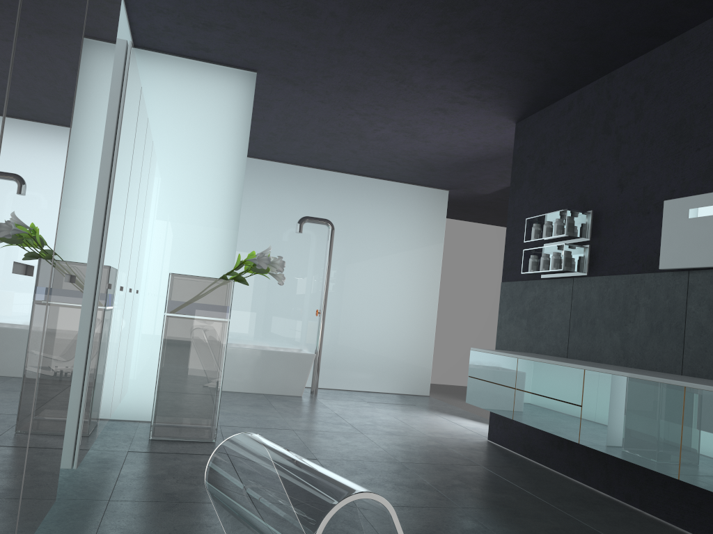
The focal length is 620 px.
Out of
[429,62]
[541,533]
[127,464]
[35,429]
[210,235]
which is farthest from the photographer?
[210,235]

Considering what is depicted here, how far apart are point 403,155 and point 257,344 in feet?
11.9

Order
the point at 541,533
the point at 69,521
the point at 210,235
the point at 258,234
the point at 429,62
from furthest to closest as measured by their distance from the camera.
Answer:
1. the point at 258,234
2. the point at 210,235
3. the point at 429,62
4. the point at 541,533
5. the point at 69,521

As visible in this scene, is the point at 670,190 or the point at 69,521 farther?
the point at 670,190

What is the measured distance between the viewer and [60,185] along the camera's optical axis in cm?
198

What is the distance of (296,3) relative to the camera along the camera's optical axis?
5.09m

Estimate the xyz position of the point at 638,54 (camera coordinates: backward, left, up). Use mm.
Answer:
(-5362, -2452, 1965)

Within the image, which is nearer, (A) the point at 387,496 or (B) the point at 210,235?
(A) the point at 387,496

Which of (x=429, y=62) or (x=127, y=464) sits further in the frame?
(x=429, y=62)

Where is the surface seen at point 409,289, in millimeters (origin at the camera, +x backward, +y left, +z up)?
(-11084, -944, -165)

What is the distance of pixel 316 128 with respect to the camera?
8.44 metres

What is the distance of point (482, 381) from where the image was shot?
5926 mm

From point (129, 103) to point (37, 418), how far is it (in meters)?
1.97

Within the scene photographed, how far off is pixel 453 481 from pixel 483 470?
637 millimetres

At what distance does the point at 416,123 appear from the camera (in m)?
7.80

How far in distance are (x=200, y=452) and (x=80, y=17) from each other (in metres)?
3.98

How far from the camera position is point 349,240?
10.8 metres

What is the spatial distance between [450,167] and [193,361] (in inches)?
224

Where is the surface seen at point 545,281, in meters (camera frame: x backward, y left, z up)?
(-6.38, -1.95, -0.02)

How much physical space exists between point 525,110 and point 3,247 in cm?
641

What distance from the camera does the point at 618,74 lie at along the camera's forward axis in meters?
5.66

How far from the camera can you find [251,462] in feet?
5.42

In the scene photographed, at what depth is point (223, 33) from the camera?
5.78 metres
